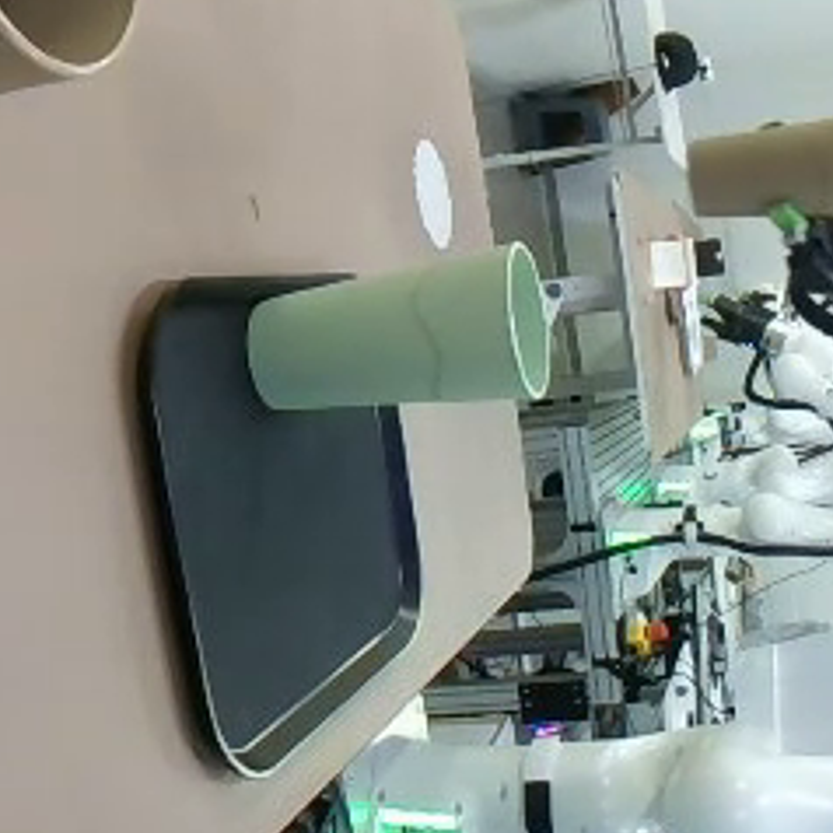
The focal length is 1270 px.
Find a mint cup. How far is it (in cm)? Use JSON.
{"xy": [453, 327], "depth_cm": 65.3}
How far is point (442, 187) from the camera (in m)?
1.107
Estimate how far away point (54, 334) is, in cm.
52.9
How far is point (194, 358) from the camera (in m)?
0.645
